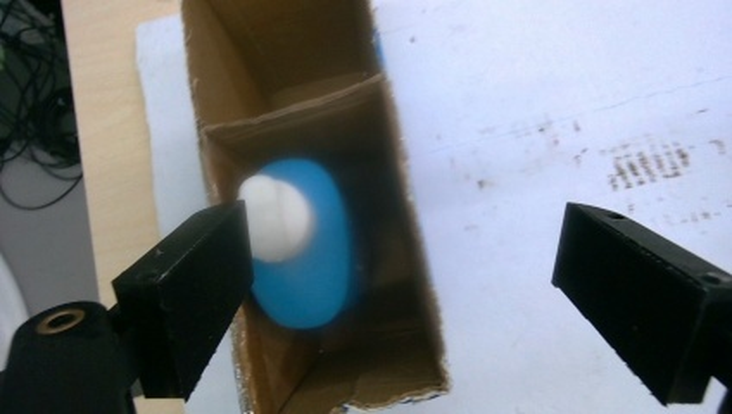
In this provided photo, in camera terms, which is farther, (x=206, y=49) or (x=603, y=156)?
(x=603, y=156)

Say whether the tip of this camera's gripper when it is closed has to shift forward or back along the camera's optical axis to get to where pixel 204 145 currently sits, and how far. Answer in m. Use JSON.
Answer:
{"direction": "forward", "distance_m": 0.070}

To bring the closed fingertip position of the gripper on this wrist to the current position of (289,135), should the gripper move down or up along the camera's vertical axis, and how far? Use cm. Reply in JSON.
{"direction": "up", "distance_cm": 4.9}

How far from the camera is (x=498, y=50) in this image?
35.4 centimetres

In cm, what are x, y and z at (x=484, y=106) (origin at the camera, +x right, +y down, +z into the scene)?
(10.9, -9.4, 34.8)

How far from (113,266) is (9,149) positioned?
1.139m

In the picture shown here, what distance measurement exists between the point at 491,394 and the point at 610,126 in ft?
0.852

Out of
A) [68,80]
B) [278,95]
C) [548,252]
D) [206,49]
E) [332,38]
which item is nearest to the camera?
[206,49]

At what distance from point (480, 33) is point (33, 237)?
135.2 cm

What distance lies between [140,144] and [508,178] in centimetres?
36.6

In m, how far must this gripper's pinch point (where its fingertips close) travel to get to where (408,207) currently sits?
0.066

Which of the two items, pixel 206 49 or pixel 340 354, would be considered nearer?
pixel 206 49

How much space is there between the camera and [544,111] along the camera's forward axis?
1.127 ft

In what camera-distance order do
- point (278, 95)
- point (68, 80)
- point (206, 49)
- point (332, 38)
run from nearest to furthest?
point (206, 49) → point (332, 38) → point (278, 95) → point (68, 80)

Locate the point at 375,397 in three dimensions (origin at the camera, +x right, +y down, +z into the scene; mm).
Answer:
(4, 90, 176)

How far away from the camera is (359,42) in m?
0.295

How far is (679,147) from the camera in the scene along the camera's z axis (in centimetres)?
33.2

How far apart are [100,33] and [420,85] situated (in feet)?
1.154

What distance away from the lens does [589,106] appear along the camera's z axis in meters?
0.342

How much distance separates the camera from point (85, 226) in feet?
3.568

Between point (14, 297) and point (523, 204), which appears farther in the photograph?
point (14, 297)

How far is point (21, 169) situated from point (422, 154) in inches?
53.20

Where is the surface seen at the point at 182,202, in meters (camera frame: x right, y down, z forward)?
(-0.181, -0.005, 0.366)

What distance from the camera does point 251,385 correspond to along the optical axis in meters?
0.173

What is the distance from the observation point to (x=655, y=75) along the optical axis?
0.341m

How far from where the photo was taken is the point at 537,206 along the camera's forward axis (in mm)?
333

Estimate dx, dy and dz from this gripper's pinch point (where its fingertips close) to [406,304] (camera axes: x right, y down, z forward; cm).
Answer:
(2.5, 7.7, 21.1)
